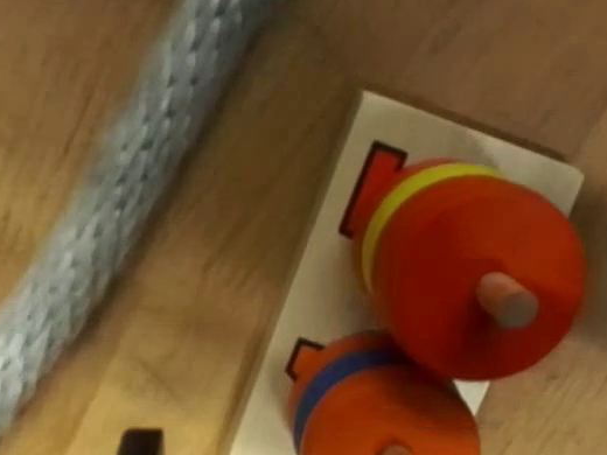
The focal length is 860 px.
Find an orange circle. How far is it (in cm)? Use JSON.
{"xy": [479, 224], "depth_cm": 15.4}
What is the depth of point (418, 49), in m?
0.190
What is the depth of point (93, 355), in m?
0.211
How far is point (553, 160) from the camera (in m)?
0.193
